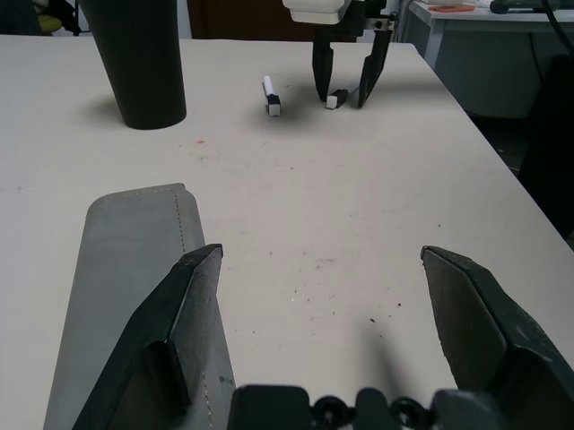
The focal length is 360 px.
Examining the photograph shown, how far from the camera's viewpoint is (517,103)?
1.836 meters

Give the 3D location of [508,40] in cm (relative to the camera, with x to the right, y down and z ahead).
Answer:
(104.0, -84.3, 164.7)

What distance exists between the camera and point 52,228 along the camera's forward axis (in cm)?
21.1

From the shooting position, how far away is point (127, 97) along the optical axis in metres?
0.306

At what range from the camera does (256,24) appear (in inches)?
74.43

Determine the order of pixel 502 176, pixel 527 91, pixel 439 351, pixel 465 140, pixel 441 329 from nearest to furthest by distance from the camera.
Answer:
pixel 441 329 → pixel 439 351 → pixel 502 176 → pixel 465 140 → pixel 527 91

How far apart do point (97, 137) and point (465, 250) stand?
1.011ft

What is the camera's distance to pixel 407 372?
0.458 feet

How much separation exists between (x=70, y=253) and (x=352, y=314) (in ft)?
0.512

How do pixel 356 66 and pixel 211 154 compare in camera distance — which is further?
pixel 356 66

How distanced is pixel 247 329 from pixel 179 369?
3.17 inches

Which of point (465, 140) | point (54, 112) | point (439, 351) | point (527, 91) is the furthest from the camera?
point (527, 91)

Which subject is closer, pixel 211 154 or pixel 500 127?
pixel 211 154

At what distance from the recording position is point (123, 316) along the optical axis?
0.429ft

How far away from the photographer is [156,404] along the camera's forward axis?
74mm

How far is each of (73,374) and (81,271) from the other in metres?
0.048

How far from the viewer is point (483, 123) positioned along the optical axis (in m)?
1.968

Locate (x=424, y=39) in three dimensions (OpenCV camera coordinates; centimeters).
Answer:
(54.2, -71.0, 138.4)

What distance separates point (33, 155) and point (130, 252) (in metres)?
0.202

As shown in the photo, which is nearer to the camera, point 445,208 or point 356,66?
point 445,208

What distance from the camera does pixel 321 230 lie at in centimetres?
21.0

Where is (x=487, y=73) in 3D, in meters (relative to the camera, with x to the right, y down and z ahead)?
(0.994, -0.727, 1.738)

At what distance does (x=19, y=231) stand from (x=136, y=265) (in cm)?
11.4
